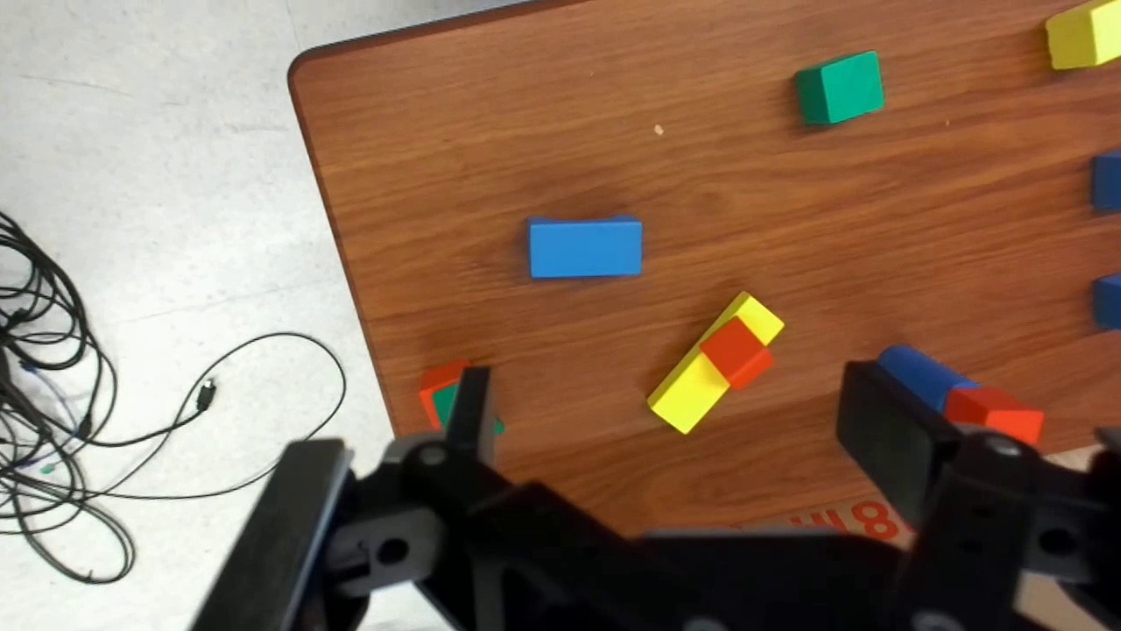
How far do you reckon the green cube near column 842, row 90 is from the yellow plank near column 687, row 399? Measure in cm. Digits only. 19.4
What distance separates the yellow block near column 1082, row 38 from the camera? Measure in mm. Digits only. 355
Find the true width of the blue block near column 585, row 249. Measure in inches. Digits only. 1.3
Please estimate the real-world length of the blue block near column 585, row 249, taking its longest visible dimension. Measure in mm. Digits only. 64
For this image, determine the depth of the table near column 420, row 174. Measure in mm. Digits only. 369
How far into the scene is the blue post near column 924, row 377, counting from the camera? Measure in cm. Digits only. 36.6
